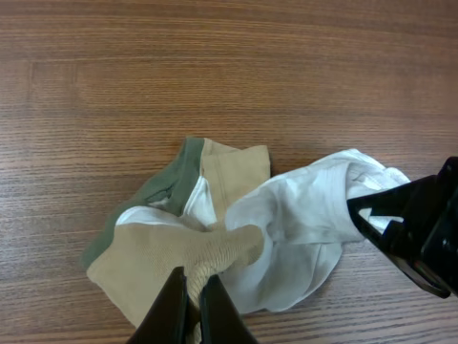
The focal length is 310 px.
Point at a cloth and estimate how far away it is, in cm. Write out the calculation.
Position in the image: (295, 206)
Edge pixels: (263, 184), (338, 260)
Span in the image = √((338 − 263)² + (260 − 184)²) = 107 px
True span ≈ 9.6 cm
Distance from the camera = focal length × true span ÷ span in the image = 310 × 9.6 ÷ 107 = 27.8 cm
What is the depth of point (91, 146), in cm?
26.2
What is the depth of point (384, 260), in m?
0.287
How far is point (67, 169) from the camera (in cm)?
25.6
